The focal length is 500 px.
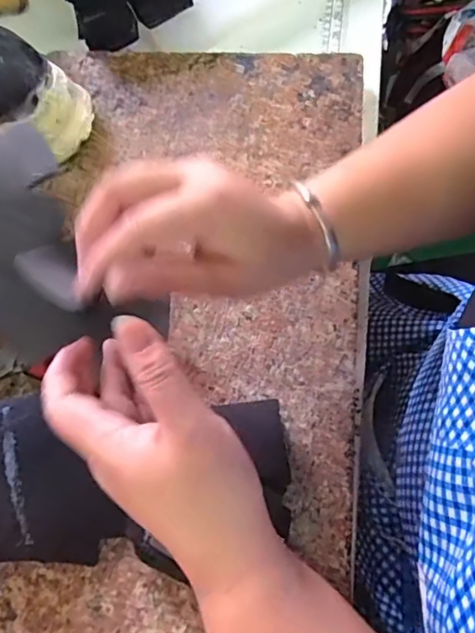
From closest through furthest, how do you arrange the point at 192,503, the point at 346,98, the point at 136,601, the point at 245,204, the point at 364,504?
1. the point at 192,503
2. the point at 245,204
3. the point at 136,601
4. the point at 364,504
5. the point at 346,98

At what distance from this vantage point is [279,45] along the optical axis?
1.613 ft

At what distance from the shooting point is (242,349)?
0.37 metres

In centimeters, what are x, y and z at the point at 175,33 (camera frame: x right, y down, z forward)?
(-6.0, -27.2, 46.8)

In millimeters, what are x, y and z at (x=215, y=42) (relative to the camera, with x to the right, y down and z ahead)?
(-22, -270, 480)

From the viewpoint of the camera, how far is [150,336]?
0.23 meters

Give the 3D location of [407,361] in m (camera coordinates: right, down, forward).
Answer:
(0.149, 0.039, 0.442)

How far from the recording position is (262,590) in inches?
8.48

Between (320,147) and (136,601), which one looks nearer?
(136,601)

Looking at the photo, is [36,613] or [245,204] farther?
[36,613]

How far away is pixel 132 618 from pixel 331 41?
51.2cm

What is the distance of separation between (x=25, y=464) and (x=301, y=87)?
14.34 inches

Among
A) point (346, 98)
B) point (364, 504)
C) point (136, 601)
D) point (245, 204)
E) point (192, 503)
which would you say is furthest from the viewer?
point (346, 98)

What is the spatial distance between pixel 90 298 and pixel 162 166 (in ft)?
0.24

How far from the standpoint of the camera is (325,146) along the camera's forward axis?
0.41m

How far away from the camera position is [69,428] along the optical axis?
24.4 cm

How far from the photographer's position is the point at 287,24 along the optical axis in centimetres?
48.7

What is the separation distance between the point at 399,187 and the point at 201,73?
0.792ft

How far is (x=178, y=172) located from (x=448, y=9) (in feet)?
2.29

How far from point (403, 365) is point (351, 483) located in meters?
0.14

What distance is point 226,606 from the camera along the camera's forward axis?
21.1 cm

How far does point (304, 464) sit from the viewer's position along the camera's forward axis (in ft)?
1.13

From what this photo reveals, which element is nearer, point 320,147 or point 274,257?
point 274,257
